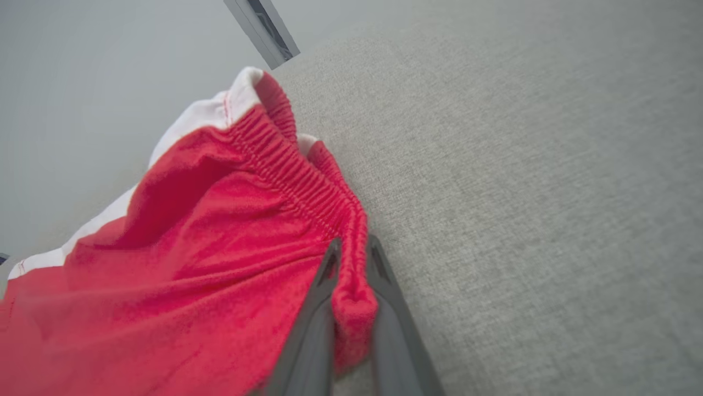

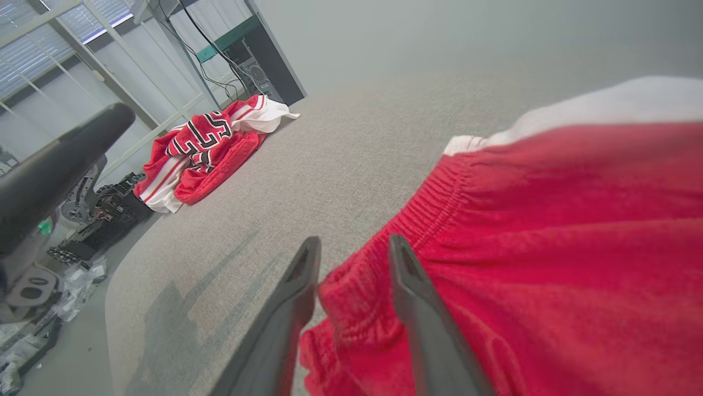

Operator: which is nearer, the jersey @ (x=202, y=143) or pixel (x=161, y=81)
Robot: the jersey @ (x=202, y=143)
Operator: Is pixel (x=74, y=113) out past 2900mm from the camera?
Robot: nope
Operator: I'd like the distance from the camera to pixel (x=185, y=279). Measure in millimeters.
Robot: 244mm
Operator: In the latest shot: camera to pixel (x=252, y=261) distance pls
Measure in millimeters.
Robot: 207mm
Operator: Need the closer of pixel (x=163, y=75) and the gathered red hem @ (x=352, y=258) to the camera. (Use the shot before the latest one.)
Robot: the gathered red hem @ (x=352, y=258)
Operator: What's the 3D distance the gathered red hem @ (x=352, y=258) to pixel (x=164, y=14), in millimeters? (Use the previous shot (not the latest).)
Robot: 616mm
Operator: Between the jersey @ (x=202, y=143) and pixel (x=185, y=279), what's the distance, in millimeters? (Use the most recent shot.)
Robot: 217mm
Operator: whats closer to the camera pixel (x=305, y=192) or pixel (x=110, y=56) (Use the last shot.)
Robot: pixel (x=305, y=192)
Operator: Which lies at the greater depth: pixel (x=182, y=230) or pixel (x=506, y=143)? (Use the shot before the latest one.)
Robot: pixel (x=182, y=230)
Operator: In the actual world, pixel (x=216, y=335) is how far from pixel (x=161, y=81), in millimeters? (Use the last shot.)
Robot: 2643mm
